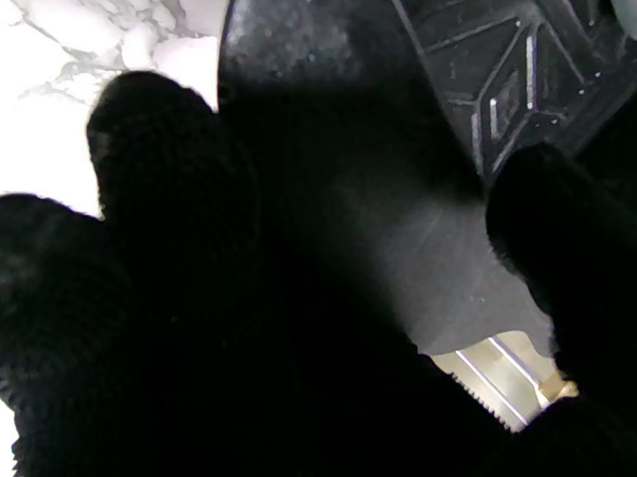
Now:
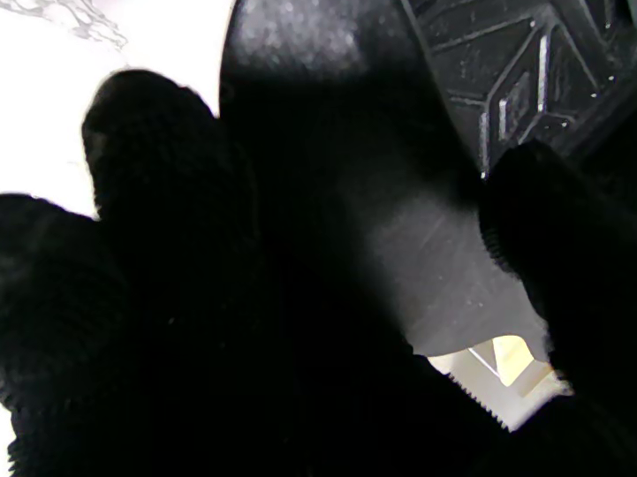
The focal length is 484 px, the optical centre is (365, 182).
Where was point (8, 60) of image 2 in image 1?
[80, 149]
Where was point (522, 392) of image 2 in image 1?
hidden
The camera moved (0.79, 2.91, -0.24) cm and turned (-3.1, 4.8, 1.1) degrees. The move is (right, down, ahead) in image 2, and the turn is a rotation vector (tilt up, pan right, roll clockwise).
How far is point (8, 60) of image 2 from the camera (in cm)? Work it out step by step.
Same point in image 1: (80, 149)
Lens distortion: small
Corrected for the turn = (80, 149) rotated by (3.1, -4.8, -1.1) degrees = (20, 126)
Parallax in y = 126 − 60 = 66 px
Pixels from centre = 126 − 182 = -56 px
Depth = (focal length × move down − pixels from centre × move ahead) ÷ parallax = (484 × 2.91 − (-56) × (-0.24)) ÷ 66 = (1408.44 − 13.44) ÷ 66 = 1395 ÷ 66 = 21.1 cm
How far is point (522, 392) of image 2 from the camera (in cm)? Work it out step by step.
Same point in image 1: hidden, so can't triangulate
Depth by eye ≈ 71.6 cm
